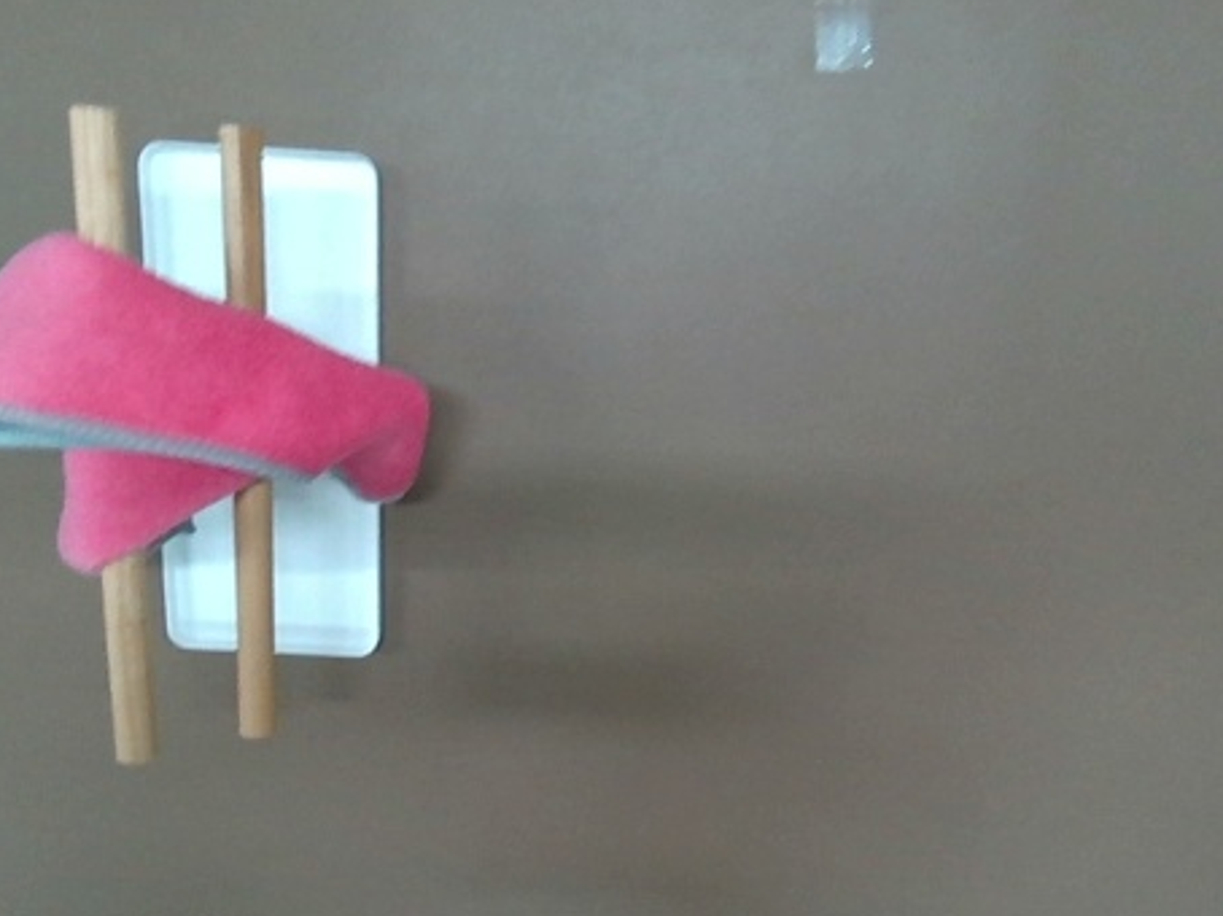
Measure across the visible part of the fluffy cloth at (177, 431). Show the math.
Real size ≈ 9.8 cm
Opposite edges: (127, 554), (229, 308)
Size in the image = √((229 - 127)² + (554 - 308)²) = 266 px
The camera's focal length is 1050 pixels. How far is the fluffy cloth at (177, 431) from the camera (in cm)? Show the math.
Depth = focal length × real size / size in the image = 1050 × 9.8 / 266 = 38.7 cm
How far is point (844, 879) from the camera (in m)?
0.58
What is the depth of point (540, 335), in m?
0.50
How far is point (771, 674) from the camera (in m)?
0.55
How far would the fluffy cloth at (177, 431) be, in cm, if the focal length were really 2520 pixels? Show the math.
Depth = focal length × real size / size in the image = 2520 × 9.8 / 266 = 92.8 cm
